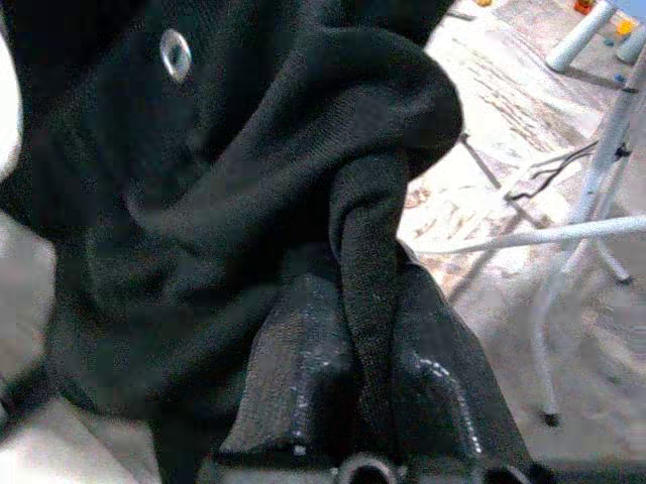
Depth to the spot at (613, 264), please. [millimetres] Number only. 1017
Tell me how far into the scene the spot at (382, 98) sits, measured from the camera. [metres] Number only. 0.071
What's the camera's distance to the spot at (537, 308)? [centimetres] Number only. 76.9
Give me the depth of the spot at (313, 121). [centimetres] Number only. 7.6
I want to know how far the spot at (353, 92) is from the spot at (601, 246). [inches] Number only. 47.0
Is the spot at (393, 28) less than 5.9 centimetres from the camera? No.
